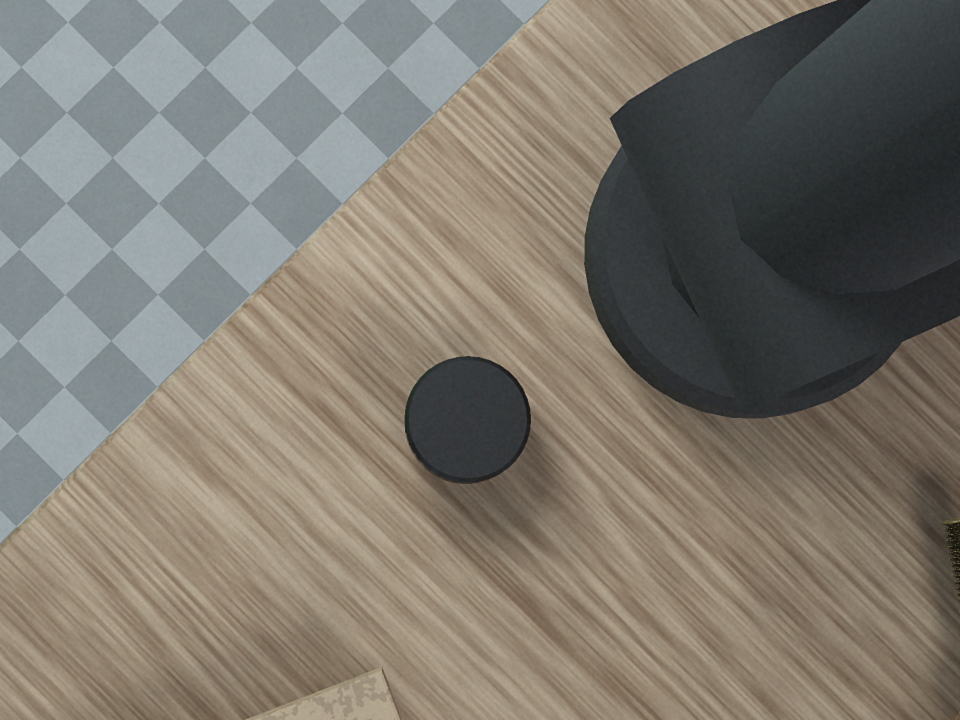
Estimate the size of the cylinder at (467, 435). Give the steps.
True size ≈ 4.1 cm
Edge pixels: (467, 356), (467, 483)
Size in the image = 483 − 356 = 127 px
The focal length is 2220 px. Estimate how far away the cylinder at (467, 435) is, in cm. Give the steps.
Distance = focal length × true size / size in the image = 2220 × 4.1 / 127 = 71.7 cm
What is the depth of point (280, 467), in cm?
73.1
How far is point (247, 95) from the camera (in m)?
1.361
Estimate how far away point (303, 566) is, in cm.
72.9
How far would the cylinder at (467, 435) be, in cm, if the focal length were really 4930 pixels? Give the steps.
Distance = focal length × true size / size in the image = 4930 × 4.1 / 127 = 159.2 cm
